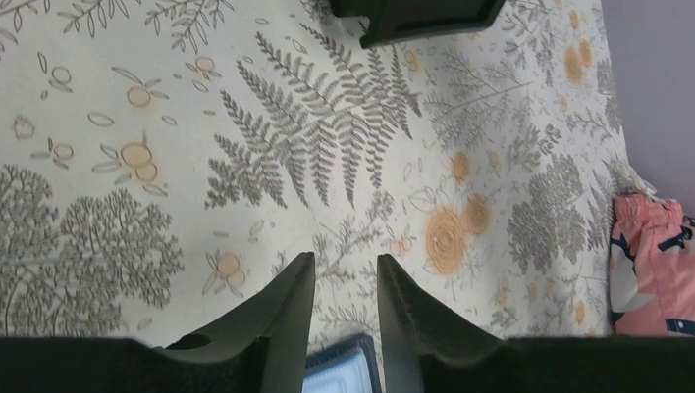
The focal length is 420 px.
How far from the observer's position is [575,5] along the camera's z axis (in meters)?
0.457

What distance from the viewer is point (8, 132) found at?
146mm

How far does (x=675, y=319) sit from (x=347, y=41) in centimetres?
41.0

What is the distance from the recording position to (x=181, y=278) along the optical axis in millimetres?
177

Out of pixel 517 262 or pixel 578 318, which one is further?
pixel 578 318

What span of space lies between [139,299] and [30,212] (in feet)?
0.161

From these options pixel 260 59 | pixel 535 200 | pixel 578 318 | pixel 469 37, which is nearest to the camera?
pixel 260 59

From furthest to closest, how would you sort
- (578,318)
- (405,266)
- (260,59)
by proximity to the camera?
(578,318), (405,266), (260,59)

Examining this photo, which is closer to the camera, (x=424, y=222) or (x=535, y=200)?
(x=424, y=222)

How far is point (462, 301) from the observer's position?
0.959ft

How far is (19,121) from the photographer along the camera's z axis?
0.485 ft

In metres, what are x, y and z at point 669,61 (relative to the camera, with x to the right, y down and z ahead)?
(0.389, -0.163, 0.503)

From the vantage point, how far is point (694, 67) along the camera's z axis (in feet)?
1.600

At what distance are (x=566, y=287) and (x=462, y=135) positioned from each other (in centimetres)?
19.6

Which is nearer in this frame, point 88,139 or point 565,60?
point 88,139

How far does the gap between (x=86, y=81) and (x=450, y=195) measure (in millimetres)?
220

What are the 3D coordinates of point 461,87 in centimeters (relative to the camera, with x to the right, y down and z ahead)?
(8.5, -8.0, 31.2)

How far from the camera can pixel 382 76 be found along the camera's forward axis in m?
0.261

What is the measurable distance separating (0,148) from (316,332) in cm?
15.2

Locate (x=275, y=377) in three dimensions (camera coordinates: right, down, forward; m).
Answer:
(-0.012, 0.030, 0.070)

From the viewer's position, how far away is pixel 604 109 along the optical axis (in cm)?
48.5

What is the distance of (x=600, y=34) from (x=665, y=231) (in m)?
0.239

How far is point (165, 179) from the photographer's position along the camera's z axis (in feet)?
0.579
